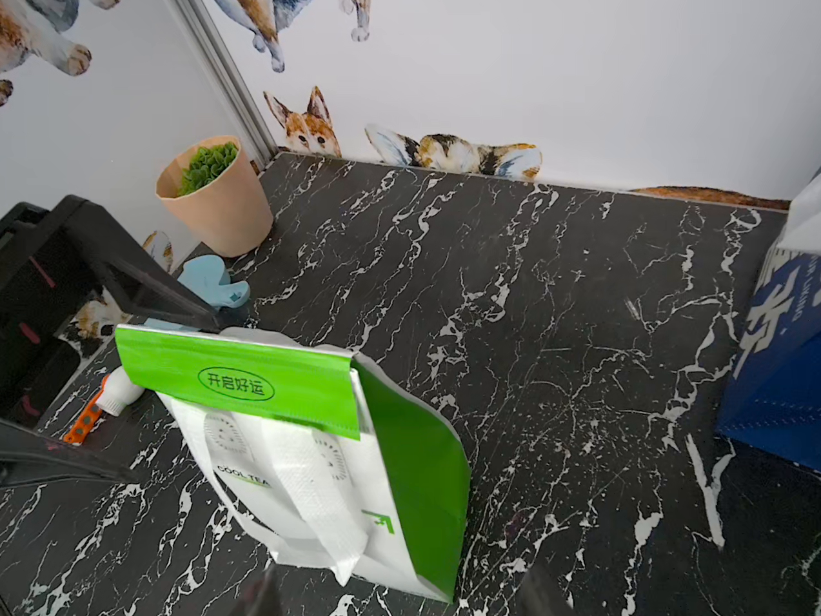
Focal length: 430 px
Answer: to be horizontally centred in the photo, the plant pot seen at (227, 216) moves right.
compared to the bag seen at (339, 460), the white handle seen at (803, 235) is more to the right in this shot.
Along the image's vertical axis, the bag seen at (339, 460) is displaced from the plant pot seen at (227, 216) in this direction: down.
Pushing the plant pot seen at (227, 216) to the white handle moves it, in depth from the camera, closer
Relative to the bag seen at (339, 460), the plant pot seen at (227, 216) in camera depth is farther.
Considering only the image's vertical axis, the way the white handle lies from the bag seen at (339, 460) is up.
